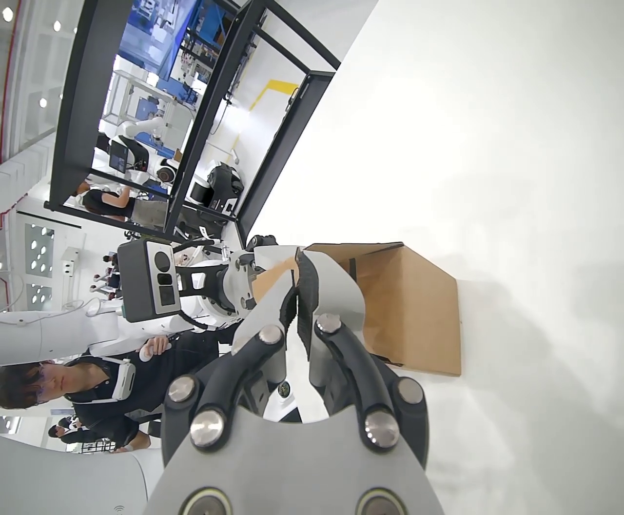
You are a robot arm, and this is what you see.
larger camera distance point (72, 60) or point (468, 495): point (72, 60)
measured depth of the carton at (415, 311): 15.7 centimetres
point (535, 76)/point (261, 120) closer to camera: point (535, 76)
